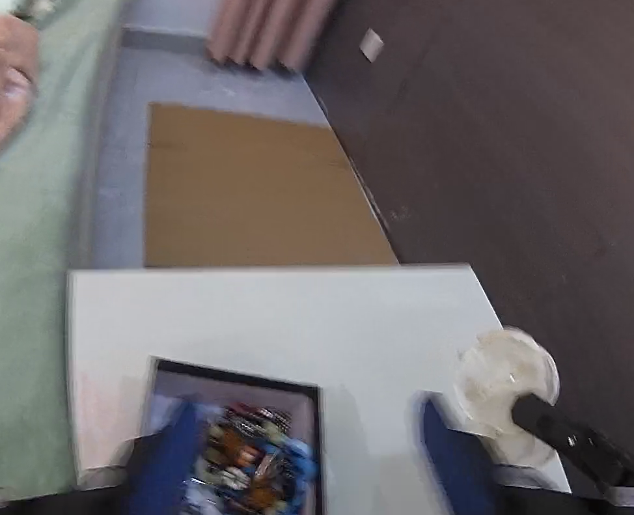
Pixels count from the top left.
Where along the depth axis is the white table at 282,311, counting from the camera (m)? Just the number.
0.338
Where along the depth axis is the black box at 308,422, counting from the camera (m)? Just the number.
0.232
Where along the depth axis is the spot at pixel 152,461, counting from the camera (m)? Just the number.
0.079
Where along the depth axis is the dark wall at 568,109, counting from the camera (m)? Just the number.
0.678
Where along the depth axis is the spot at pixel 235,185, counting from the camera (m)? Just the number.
1.099
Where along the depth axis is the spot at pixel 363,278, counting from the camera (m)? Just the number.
0.403
